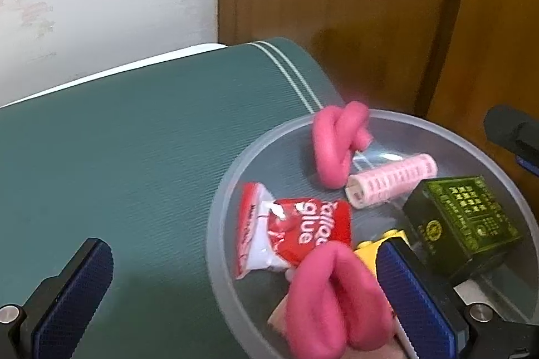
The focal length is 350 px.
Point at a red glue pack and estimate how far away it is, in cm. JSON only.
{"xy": [277, 230], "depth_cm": 18.8}
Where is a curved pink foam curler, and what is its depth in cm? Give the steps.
Position in the image: (342, 132)
Edges: (339, 107), (346, 183)
Apparent size = √((346 − 339)² + (183 − 107)²) = 76 px
True size ≈ 5.5 cm
Distance from the camera = focal length × true size / apparent size = 350 × 5.5 / 76 = 25.3 cm
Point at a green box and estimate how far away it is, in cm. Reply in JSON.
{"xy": [465, 230], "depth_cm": 16.8}
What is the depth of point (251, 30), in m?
0.49
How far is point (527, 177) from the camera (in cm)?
19.6
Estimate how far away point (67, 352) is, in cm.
7.1
